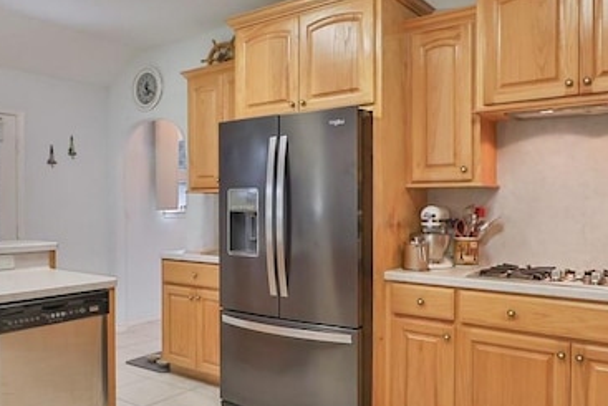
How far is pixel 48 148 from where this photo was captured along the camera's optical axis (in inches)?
184

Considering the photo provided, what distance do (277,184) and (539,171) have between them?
1376 millimetres

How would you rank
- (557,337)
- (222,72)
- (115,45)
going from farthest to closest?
(115,45), (222,72), (557,337)

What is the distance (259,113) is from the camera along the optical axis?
332cm

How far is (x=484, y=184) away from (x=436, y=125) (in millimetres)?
397

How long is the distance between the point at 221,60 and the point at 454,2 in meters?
1.62

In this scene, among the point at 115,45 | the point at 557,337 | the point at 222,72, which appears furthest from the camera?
the point at 115,45

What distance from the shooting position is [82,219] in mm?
4935

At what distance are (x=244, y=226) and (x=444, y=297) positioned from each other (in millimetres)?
1142

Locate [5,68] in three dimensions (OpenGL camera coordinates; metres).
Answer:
(-2.50, 1.13, -4.35)

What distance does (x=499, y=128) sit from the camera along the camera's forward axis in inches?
126

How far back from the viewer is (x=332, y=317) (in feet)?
9.31

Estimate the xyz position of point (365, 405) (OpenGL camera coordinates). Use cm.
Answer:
(30, -104, -284)

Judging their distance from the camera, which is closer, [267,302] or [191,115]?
[267,302]

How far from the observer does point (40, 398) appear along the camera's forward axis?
208 centimetres

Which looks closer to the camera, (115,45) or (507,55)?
(507,55)

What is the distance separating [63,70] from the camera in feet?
15.4

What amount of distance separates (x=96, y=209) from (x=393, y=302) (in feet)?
10.8

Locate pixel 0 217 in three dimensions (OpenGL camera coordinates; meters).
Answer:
(-2.53, -0.12, -4.28)

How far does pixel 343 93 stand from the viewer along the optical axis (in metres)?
3.03

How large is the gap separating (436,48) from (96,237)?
11.6 ft

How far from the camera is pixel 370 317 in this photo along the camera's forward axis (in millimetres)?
2894

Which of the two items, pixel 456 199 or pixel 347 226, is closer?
pixel 347 226
